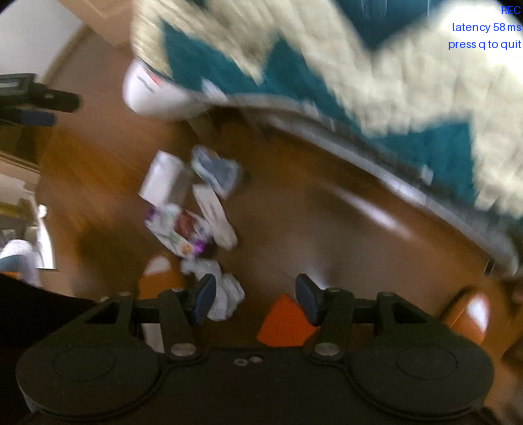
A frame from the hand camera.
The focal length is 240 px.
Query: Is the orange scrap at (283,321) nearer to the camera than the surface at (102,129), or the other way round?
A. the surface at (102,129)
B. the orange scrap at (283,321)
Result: B
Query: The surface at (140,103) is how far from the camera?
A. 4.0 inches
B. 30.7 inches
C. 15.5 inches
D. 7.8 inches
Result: C
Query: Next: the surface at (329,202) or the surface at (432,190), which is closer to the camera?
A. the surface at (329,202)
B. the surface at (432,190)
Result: B
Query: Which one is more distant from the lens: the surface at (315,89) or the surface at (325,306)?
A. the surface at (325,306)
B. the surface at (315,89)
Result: B
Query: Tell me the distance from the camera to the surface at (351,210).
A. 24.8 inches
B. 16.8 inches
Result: B
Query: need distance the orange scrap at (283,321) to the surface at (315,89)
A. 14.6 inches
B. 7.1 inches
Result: A
